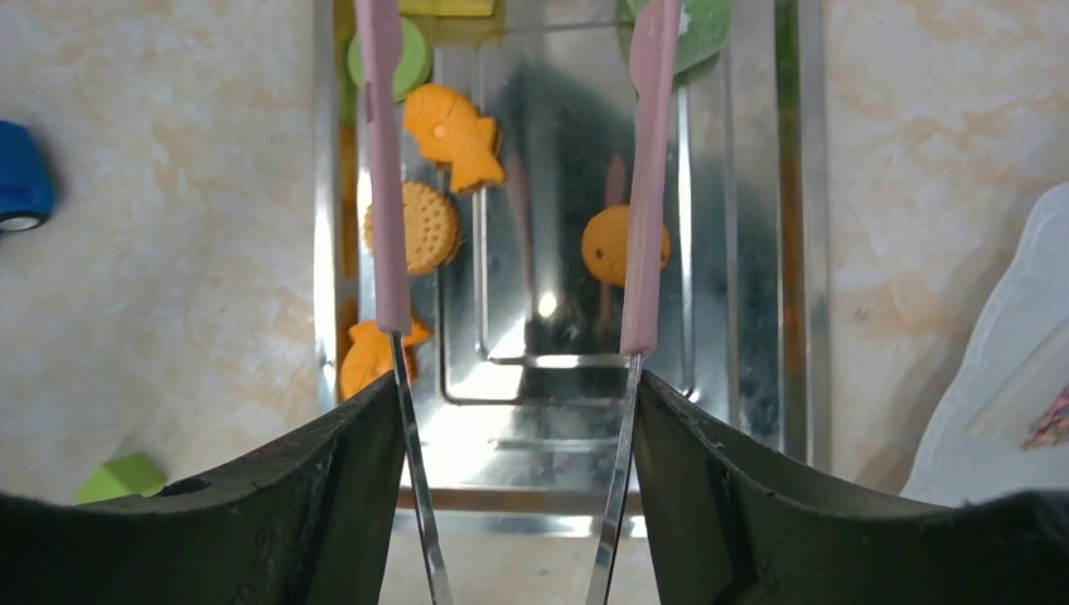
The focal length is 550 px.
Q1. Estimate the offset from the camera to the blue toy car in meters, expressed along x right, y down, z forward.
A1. -0.280, -0.063, 0.297

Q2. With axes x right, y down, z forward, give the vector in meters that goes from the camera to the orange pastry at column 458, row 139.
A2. -0.039, -0.085, 0.277

